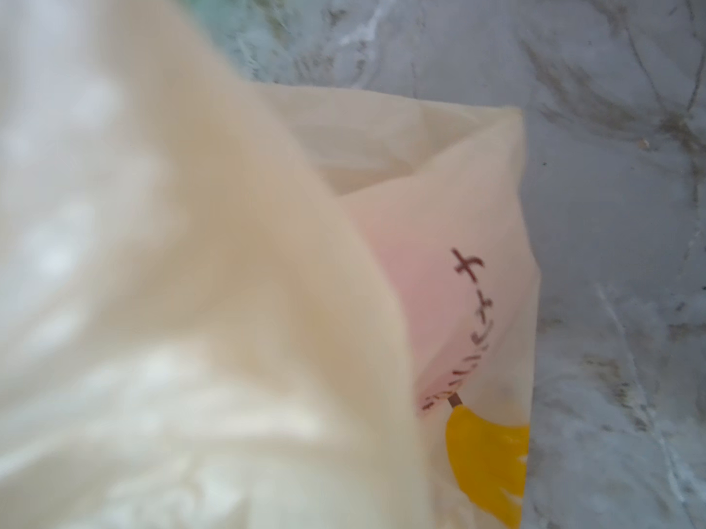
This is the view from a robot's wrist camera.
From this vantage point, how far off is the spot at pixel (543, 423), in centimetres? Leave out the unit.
16.2
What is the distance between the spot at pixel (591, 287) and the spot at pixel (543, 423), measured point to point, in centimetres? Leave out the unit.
6.6
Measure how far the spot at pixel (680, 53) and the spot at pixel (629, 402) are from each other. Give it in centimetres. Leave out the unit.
15.7
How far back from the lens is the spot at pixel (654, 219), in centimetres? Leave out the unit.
15.7
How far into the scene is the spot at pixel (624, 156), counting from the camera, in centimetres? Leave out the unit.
16.4
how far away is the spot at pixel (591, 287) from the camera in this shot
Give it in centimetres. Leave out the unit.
16.2
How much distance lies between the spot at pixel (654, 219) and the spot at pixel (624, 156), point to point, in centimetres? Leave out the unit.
3.2
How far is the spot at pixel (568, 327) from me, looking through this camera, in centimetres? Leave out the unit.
16.3
